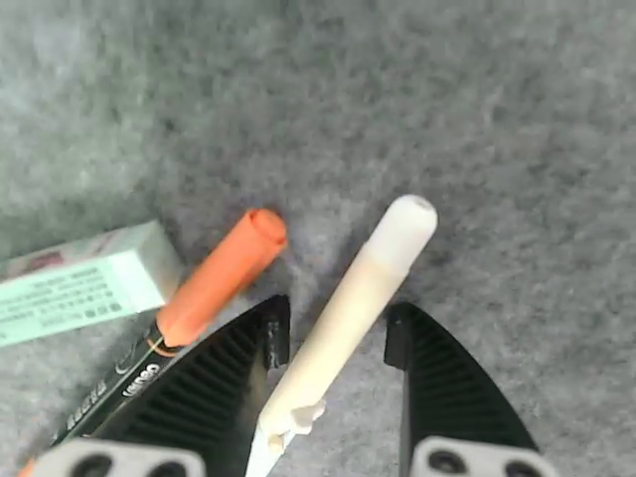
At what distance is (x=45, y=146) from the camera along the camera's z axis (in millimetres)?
109

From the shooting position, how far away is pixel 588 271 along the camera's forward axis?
12.1 centimetres

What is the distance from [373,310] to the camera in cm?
12.3

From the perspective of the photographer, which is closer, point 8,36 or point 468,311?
point 8,36

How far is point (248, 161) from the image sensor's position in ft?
0.36

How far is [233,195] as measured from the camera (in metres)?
0.12

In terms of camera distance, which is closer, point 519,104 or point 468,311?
point 519,104

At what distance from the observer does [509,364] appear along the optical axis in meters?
0.14

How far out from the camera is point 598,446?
0.15 meters

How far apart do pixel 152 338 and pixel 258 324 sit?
3.4 cm

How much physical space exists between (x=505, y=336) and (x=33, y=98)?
0.451 ft

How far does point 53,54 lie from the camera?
10.0cm

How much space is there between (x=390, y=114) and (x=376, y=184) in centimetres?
1.7

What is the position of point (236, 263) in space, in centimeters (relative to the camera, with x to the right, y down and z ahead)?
(-2.3, 0.6, 11.4)

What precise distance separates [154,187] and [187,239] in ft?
0.05

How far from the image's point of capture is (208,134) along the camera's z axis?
0.356ft

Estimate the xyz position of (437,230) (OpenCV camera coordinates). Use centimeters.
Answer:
(2.9, -0.2, 12.0)

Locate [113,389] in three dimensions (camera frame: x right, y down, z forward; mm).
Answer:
(-63, 44, 132)

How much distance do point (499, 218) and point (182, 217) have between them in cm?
8.3

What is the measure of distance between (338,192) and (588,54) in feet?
0.21
